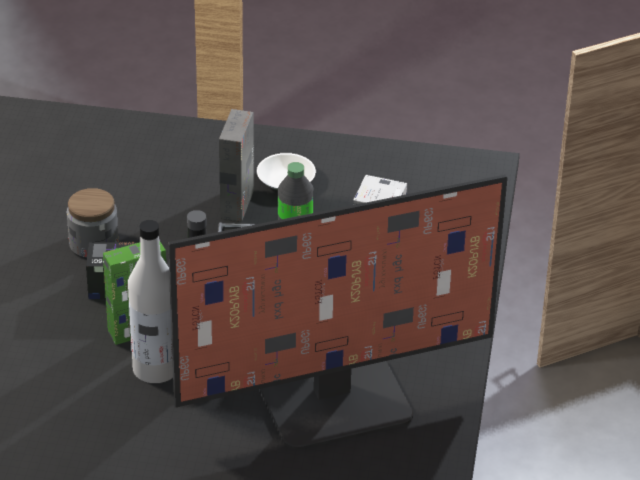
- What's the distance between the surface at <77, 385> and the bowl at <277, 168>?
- Roughly 0.66 meters.
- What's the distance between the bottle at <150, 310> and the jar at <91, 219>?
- Roughly 0.34 meters.
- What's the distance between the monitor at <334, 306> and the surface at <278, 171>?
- Roughly 0.65 meters.
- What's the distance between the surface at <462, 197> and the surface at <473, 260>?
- Roughly 0.14 meters.
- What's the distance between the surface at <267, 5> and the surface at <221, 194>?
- Roughly 2.26 meters.
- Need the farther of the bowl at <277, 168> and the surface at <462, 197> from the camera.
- the bowl at <277, 168>
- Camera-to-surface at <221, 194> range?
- About 3.65 meters.
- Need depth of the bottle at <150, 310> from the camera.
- It's about 3.26 meters away.
